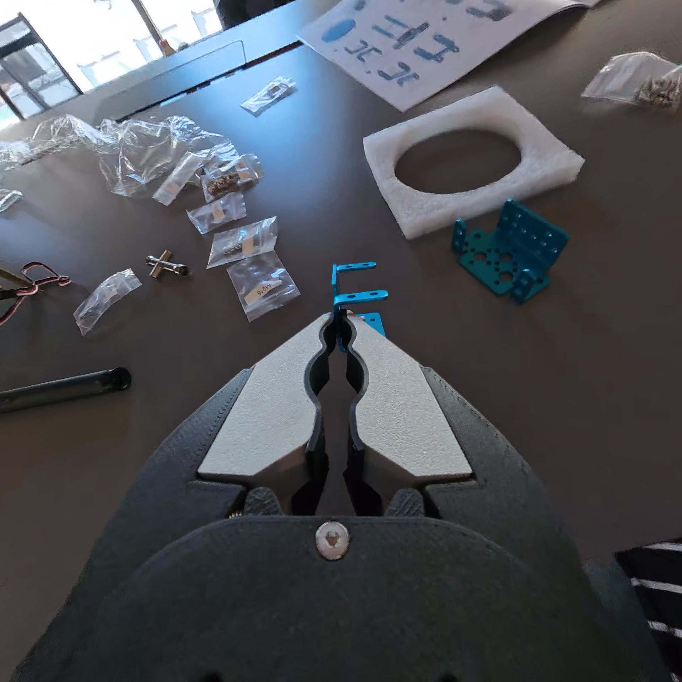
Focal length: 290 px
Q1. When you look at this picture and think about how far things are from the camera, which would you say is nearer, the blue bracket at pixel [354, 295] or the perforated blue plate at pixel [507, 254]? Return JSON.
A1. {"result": "blue bracket"}

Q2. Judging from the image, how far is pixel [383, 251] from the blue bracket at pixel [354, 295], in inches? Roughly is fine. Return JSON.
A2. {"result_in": 3}

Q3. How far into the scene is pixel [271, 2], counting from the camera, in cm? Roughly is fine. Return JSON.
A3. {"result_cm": 139}

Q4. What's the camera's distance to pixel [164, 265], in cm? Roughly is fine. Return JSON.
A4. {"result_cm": 24}

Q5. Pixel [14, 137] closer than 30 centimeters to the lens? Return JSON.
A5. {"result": false}

